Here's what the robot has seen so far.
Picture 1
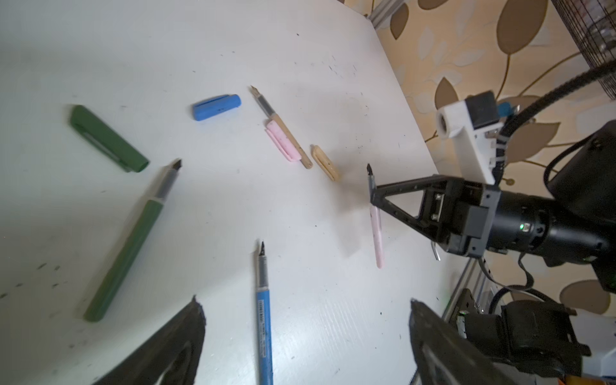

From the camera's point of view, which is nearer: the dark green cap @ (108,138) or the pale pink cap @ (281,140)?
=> The dark green cap
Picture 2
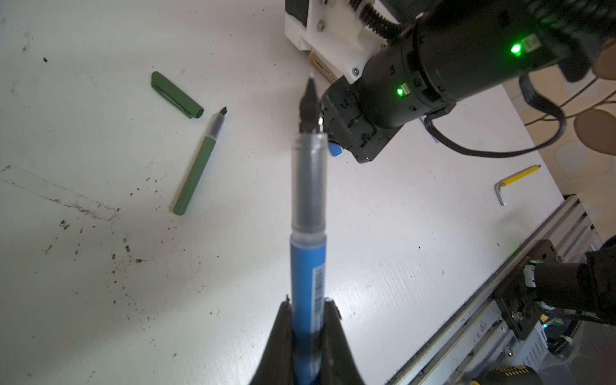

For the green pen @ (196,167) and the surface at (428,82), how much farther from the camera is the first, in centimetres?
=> 8.5 cm
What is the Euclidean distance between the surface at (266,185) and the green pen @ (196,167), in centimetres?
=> 7.3 cm
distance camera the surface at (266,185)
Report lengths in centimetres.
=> 24.6 cm
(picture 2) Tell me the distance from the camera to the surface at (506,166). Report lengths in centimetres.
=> 42.9 cm
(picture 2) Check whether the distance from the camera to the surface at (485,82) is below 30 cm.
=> Yes
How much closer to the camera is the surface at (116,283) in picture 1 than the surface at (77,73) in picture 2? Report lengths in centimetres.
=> 6.3 cm
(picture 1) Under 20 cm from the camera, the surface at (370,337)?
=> No
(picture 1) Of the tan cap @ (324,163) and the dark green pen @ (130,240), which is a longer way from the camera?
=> The tan cap
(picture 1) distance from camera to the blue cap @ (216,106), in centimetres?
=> 22.9 cm
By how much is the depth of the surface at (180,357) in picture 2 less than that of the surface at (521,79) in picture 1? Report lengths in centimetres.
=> 33.1 cm
